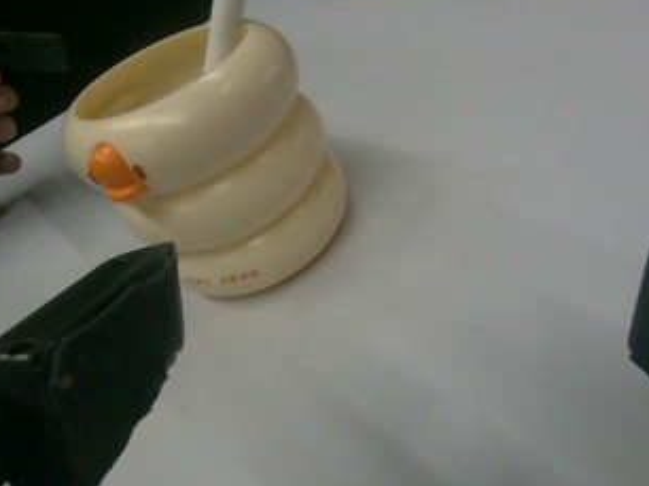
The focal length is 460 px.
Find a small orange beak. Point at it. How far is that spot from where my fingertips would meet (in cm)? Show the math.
Where the fingertips would meet: at (394, 262), depth: about 11.2 cm
Small orange beak: at (115, 172), depth: about 15.8 cm
Forward = object depth - fingertip depth = 15.8 - 11.2 = 4.6 cm
Right of the fingertips: about -9.2 cm
Down from the fingertips: about -2.8 cm
Straight-line distance = sqrt(forward^2 + right^2 + down^2) = sqrt(4.6^2 + (-9.2)^2 + (-2.8)^2) = 10.7 cm
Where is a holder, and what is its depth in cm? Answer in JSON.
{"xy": [211, 162], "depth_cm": 16.5}
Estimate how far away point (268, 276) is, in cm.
20.4
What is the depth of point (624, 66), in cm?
25.7
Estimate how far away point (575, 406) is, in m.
0.142
